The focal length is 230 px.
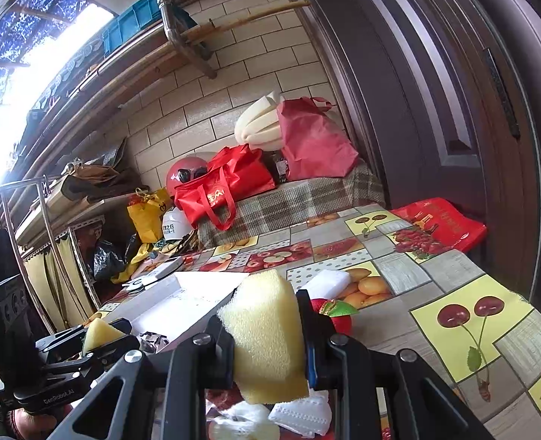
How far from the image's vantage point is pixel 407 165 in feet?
2.399

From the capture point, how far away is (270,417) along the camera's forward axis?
125 mm

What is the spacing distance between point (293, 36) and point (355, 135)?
0.725 meters

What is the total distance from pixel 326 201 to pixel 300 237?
0.799ft

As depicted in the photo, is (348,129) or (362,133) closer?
(362,133)

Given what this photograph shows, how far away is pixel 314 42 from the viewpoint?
33.62 inches

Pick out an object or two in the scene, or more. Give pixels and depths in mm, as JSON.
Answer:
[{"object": "tablecloth", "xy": [423, 266], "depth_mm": 282}, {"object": "pale yellow foam block", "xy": [267, 336], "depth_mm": 76}, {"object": "white face mask", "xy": [303, 413], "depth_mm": 123}]

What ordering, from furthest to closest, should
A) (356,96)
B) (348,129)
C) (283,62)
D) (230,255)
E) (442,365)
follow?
(283,62) → (348,129) → (356,96) → (230,255) → (442,365)

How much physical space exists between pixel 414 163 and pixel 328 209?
0.384 meters

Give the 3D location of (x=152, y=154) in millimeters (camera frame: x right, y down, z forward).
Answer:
(-713, -408, 1237)

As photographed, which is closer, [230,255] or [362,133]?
[230,255]

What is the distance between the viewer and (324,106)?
979mm

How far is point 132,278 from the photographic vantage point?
1057 mm

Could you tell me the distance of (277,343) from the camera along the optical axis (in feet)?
0.245

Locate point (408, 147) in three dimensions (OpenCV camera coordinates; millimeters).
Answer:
(507, -274, 717)

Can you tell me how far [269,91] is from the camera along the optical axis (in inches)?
43.18

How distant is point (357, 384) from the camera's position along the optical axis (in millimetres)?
51

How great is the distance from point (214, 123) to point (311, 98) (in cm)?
52.6
